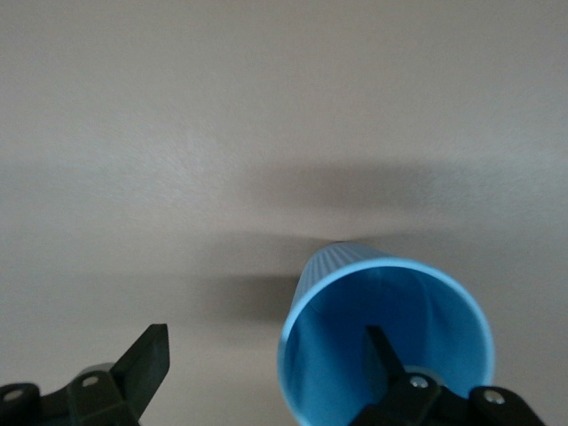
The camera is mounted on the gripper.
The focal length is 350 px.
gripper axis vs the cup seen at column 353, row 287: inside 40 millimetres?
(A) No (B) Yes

(A) No

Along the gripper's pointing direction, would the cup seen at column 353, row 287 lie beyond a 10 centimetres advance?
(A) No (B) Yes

(A) No

